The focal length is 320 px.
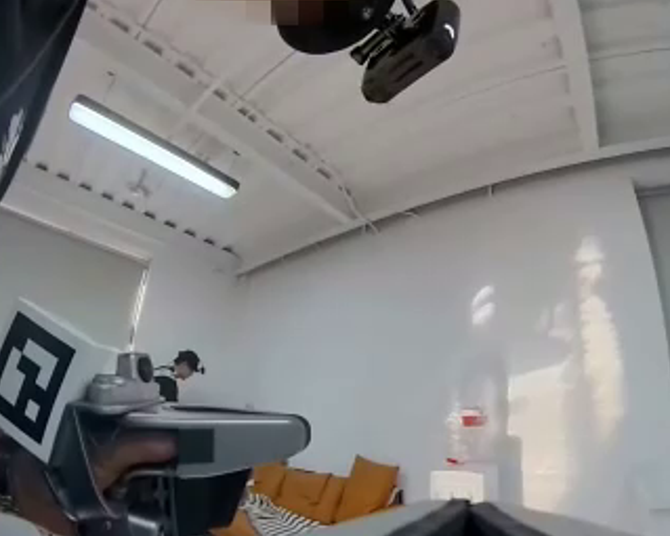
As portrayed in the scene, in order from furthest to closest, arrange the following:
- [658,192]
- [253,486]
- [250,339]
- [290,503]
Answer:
[250,339] → [253,486] → [290,503] → [658,192]

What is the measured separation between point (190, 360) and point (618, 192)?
421.9cm

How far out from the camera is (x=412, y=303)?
2.323m

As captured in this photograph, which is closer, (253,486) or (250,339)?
(253,486)

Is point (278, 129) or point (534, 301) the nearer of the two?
point (534, 301)

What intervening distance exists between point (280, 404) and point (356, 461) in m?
1.140

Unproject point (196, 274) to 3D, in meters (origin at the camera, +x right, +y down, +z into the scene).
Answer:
(-1.645, 0.035, 3.975)

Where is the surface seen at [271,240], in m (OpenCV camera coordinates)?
(-0.709, -0.310, 3.833)

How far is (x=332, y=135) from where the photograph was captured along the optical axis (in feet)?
7.714

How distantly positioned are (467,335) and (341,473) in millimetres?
1501

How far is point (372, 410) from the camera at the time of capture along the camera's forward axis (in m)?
2.218

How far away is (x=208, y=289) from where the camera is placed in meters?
4.035

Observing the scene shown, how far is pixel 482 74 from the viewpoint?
164.4 cm

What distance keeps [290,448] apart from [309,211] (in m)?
3.134

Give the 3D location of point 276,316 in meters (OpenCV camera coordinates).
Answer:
(-0.638, 0.499, 3.541)

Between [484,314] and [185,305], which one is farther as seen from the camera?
[185,305]

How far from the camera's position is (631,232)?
137.7 centimetres

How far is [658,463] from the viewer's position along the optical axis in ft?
2.622

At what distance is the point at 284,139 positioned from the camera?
2.443 metres

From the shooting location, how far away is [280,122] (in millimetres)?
2316

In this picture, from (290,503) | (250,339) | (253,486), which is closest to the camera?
(290,503)

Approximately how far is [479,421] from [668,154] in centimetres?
220.5

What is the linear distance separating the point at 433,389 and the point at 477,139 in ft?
5.832
